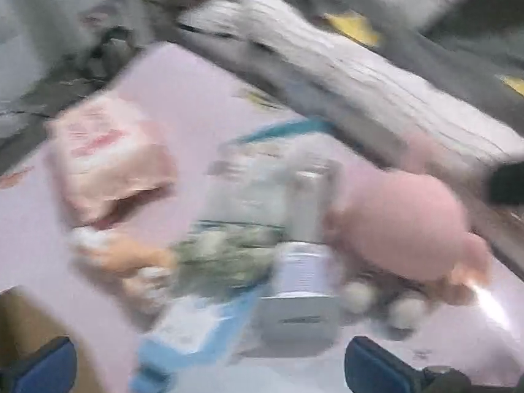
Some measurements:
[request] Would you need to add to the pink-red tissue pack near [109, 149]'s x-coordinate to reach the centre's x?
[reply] yes
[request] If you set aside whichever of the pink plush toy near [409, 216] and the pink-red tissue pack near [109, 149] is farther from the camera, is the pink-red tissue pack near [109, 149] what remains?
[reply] no
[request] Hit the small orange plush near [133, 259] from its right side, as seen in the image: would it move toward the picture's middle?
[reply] no
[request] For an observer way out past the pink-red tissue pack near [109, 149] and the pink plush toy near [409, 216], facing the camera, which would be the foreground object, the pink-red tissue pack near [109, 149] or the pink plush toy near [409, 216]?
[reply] the pink-red tissue pack
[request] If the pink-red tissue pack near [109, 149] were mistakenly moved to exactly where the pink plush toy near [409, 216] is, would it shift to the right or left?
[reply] right
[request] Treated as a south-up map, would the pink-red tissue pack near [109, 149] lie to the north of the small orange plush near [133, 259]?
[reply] no
